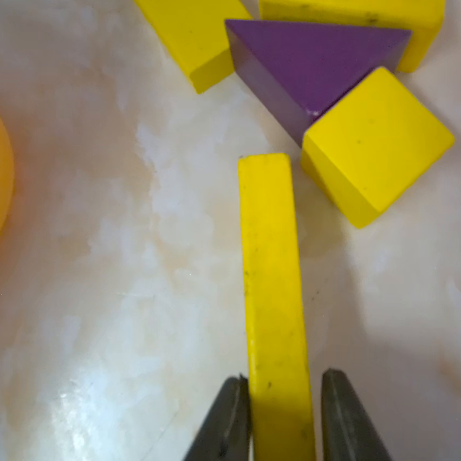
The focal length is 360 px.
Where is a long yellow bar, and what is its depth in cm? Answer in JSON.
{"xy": [278, 357], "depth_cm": 8.8}
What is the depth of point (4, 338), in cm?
11.5
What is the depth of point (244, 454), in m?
0.08
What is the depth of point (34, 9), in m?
0.14
